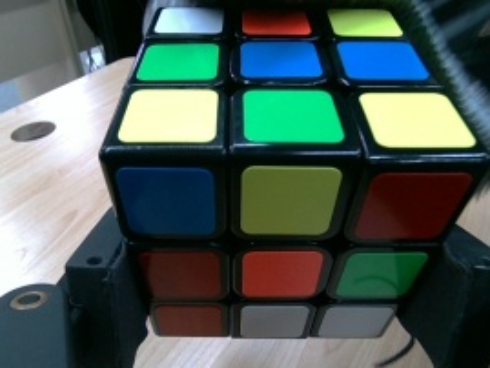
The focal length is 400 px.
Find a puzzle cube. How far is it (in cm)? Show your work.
Location: (292, 172)
Edges: (104, 172), (483, 172)
Apparent size = 483 − 104 = 379 px
Physical size ≈ 6.4 cm
Depth = focal length × physical size ÷ apparent size = 400 × 6.4 ÷ 379 = 6.8 cm
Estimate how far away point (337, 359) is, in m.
0.21
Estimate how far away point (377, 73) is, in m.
0.08
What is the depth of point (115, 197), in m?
0.07
